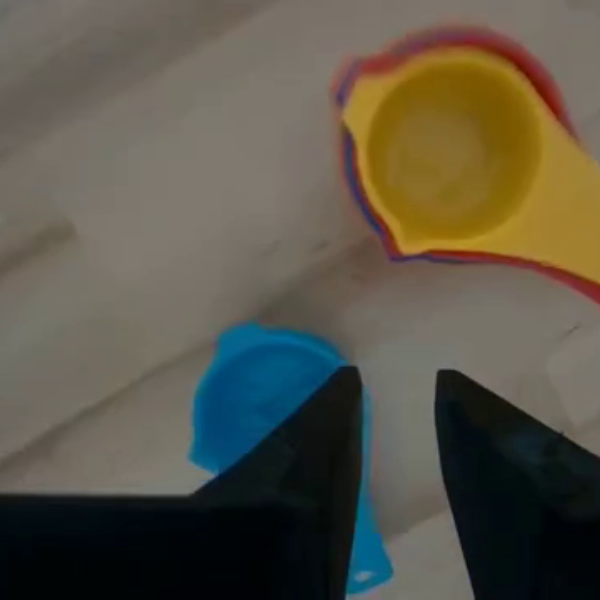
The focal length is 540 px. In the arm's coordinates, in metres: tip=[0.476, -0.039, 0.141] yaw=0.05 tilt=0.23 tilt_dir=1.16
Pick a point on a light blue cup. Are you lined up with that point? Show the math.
Light blue cup: at (259, 392)
Spot straight below the gripper: (348, 302)
Offset right in the picture ≈ -0.042 m
Offset up in the picture ≈ -0.036 m
Picture right, in the arm's axes = (cos(yaw), sin(yaw)) = (cos(0.05), sin(0.05)) = (0.999, 0.050)
Picture up, in the arm's axes = (-sin(yaw), cos(yaw)) = (-0.050, 0.999)
Move = offset right * picture right + offset up * picture up = -0.042 * (0.999, 0.050) + (-0.036) * (-0.050, 0.999) = (-0.040, -0.038) m
New position = tip + move = (0.476, -0.039) + (-0.040, -0.038) = (0.436, -0.077) m
Length of the move = sqrt((-0.040)^2 + (-0.038)^2) = 0.055 m
Lined up (within 0.02 m)? 0.055 >= 0.02, so no
